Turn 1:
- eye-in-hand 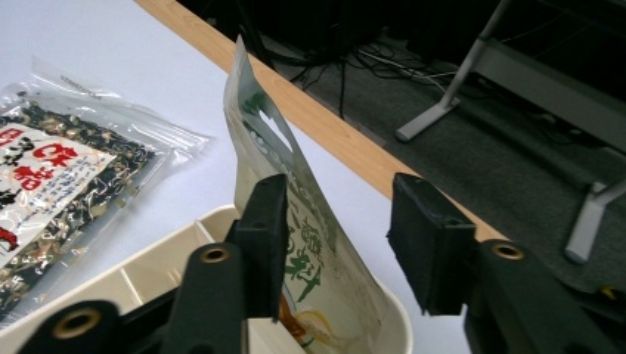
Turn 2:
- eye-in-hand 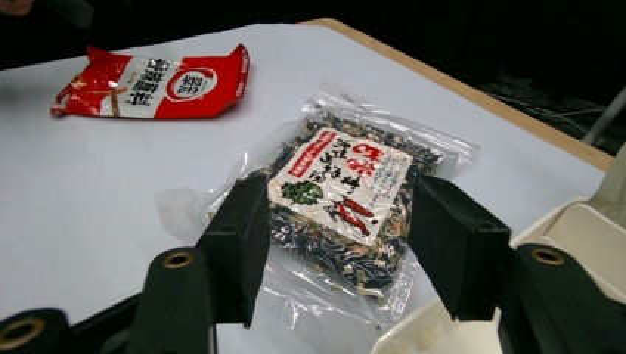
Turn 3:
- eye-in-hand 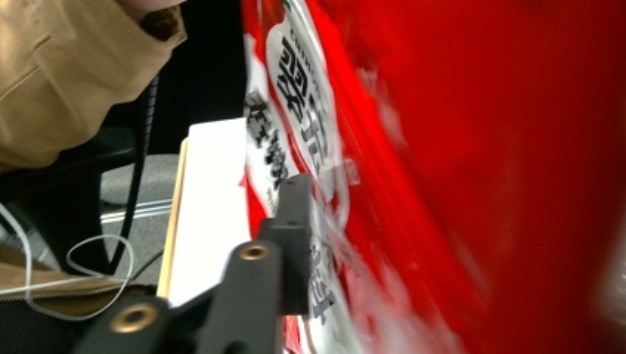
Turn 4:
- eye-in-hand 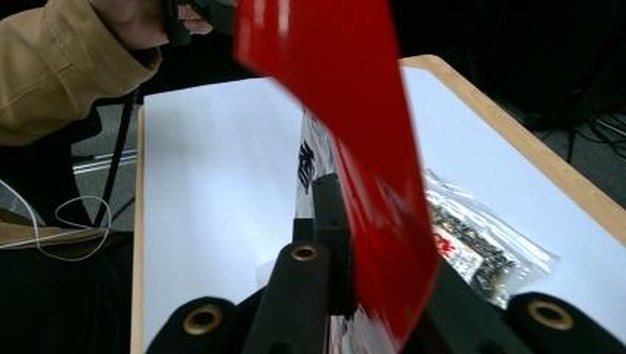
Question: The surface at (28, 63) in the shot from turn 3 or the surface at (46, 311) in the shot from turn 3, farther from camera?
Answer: the surface at (46, 311) in the shot from turn 3

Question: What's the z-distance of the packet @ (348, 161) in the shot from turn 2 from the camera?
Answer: 1.0 ft

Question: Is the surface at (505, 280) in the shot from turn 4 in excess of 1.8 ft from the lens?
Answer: no

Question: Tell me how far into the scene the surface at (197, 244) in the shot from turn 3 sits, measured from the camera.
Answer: 0.9 ft

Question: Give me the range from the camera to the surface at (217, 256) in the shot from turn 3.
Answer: 0.9 ft

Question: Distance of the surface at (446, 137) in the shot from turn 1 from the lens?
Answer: 4.9 ft

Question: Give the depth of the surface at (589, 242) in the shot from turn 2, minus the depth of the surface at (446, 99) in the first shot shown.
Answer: -4.4 ft

